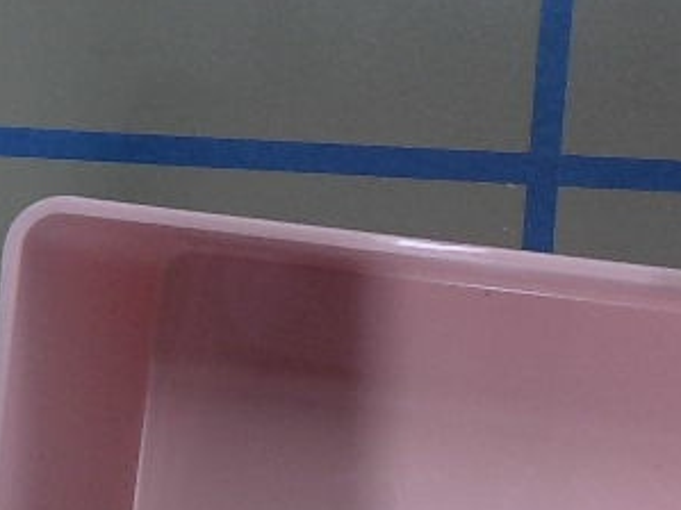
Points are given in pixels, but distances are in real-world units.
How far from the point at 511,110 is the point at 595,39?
0.113 feet

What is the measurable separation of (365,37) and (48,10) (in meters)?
0.110

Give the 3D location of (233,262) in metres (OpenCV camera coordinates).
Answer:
(-0.036, 0.003, 0.353)

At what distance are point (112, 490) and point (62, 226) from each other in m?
0.111

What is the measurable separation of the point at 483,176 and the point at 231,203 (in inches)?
3.34

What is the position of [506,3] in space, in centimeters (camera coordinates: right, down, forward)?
(5.4, -8.1, 34.5)

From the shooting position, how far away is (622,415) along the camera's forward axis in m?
0.338

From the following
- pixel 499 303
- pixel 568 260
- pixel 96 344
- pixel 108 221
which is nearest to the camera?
pixel 568 260

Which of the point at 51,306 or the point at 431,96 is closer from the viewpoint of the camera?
the point at 51,306

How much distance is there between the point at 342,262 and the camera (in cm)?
34.4

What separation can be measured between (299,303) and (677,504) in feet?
0.453

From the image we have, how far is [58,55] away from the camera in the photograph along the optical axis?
363 millimetres

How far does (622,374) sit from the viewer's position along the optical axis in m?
0.338

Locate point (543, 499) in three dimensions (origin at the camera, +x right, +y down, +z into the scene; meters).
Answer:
(0.066, 0.080, 0.342)

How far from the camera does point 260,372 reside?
352 mm

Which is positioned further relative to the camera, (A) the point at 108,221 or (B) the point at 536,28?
(B) the point at 536,28

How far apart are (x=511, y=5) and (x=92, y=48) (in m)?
0.141

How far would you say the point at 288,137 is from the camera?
1.161ft

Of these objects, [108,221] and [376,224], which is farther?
[376,224]

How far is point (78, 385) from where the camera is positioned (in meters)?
0.301

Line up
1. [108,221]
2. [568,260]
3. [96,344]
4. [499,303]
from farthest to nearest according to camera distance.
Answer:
[499,303], [96,344], [108,221], [568,260]

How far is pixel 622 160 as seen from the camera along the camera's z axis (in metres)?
0.341

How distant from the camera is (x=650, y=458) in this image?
0.337m
